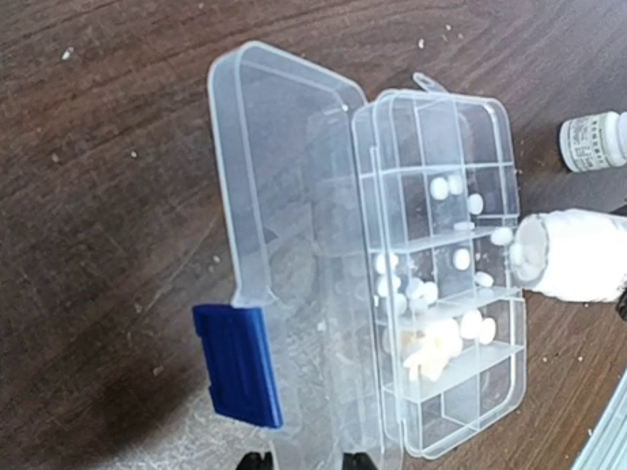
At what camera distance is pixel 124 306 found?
0.369ft

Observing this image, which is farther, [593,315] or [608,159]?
[593,315]

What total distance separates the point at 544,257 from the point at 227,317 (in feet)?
0.337

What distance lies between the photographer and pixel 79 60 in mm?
105

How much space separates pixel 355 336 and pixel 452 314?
0.041 m

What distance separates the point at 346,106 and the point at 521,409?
174 mm

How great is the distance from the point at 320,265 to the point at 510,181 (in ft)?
0.306

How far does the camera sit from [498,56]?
0.197m

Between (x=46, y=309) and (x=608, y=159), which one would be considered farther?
(x=608, y=159)

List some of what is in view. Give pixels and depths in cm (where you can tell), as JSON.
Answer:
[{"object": "clear organizer box", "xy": [471, 419]}, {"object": "blue latch", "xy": [237, 363], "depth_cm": 8.7}, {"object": "white pill bottle", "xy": [588, 256], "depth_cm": 13.1}, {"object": "small capped white bottle", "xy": [607, 139], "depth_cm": 19.8}]

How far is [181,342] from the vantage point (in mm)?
120

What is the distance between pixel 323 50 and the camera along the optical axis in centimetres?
14.5

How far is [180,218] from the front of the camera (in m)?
0.121

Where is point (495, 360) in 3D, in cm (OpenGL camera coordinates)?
(7.3, -5.0, -16.9)

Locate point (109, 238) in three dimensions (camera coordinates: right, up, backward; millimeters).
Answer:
(-53, -1, -111)

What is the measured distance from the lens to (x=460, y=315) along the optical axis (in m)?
0.159

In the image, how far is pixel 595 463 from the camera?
0.866 ft

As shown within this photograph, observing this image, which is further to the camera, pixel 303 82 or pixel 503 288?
pixel 503 288
